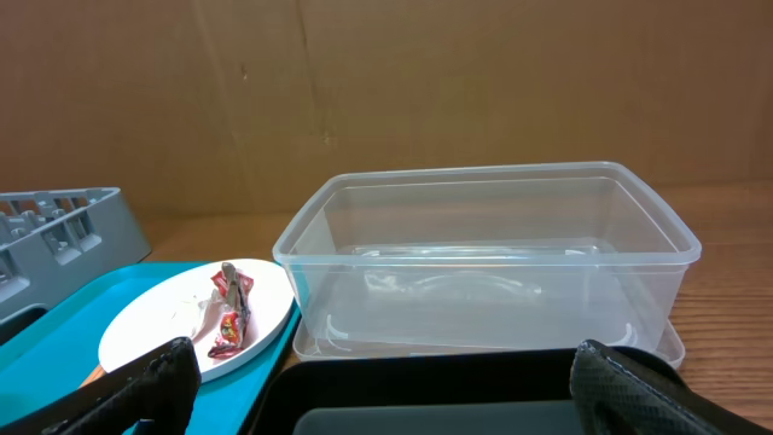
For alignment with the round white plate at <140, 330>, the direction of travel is left.
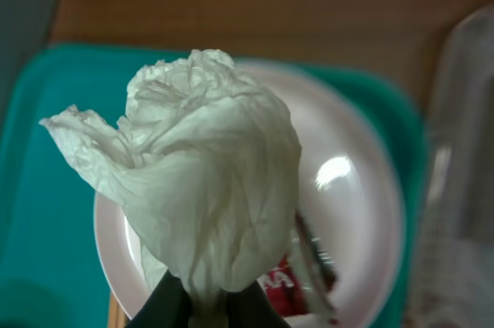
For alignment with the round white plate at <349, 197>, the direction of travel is right.
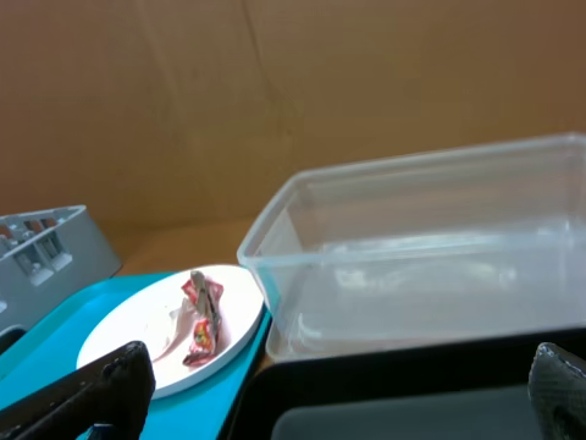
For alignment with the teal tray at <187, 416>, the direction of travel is left.
